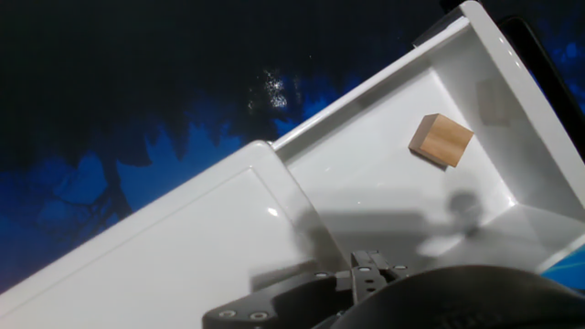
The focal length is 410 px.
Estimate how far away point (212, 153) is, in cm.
42.8
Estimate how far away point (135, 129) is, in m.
0.426
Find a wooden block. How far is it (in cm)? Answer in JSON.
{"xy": [441, 141], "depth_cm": 30.0}
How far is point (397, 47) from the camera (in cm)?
42.5
